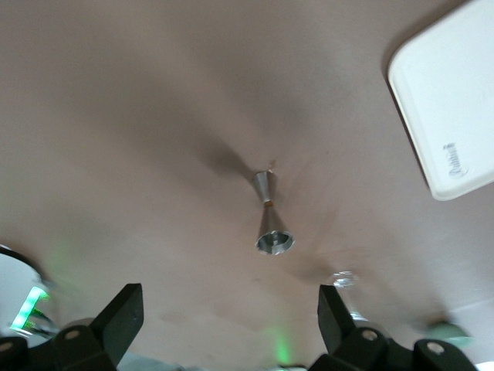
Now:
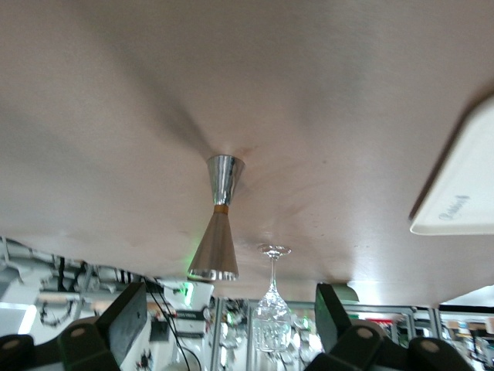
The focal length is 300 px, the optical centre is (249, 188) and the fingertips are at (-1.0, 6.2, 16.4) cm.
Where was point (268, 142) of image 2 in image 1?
[283, 150]
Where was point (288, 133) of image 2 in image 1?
[291, 137]
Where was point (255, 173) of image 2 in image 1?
[286, 182]
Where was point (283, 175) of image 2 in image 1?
[305, 176]
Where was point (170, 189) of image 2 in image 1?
[234, 225]
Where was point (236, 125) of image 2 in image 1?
[258, 143]
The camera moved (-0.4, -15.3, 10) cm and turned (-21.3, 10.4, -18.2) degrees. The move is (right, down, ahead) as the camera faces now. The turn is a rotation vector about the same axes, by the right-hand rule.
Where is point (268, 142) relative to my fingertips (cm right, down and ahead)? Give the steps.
In image 1: (283, 150)
Lens distortion: small
With the camera's turn undone = (283, 150) rotated by (21.3, -10.4, 18.2) degrees = (260, 33)
Shift in y = 33 - 142 = -109 px
Pixels from centre = 33 - 188 = -155 px
Depth = (focal length * move down - pixels from centre * move ahead) / shift = (300 * (-15.3) - (-155) * 10) / (-109) = (-4590 - (-1550)) / (-109) = -3040 / (-109) = 27.9 cm
Right of the camera = (x - centre x) * depth / focal length = (268 - 249) * 27.9 / 300 = 1.8 cm
Down from the camera = (y - centre y) * depth / focal length = (142 - 188) * 27.9 / 300 = -4.3 cm
Offset = (right, down, depth) - fingertips = (1.8, -4.3, 27.9) - (-1.0, 6.2, 16.4) = (2.8, -10.5, 11.5) cm
Between the fingers? no
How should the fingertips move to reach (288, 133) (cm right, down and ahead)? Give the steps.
In image 1: (291, 137)
Lens distortion: small
With the camera's turn undone = (291, 137) rotated by (21.3, -10.4, 18.2) degrees = (273, 22)
Shift in y = 22 - 133 = -111 px
Pixels from centre = 22 - 188 = -166 px
Depth = (focal length * move down - pixels from centre * move ahead) / shift = (300 * (-15.3) - (-166) * 10) / (-111) = (-4590 - (-1660)) / (-111) = -2930 / (-111) = 26.4 cm
Right of the camera = (x - centre x) * depth / focal length = (288 - 249) * 26.4 / 300 = 3.4 cm
Down from the camera = (y - centre y) * depth / focal length = (133 - 188) * 26.4 / 300 = -4.8 cm
Offset = (right, down, depth) - fingertips = (3.4, -4.8, 26.4) - (-1.0, 6.2, 16.4) = (4.4, -11.0, 10.0) cm
Between the fingers? no
